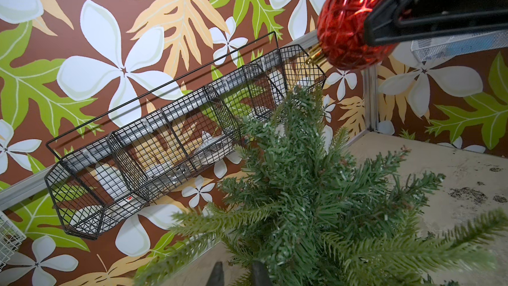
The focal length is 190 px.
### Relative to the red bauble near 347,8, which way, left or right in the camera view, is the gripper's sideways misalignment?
left

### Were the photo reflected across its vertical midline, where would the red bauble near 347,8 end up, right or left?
left

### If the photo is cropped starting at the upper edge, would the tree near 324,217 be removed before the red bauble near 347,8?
no

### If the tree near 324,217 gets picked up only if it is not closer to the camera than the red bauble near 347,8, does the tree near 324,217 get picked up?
yes

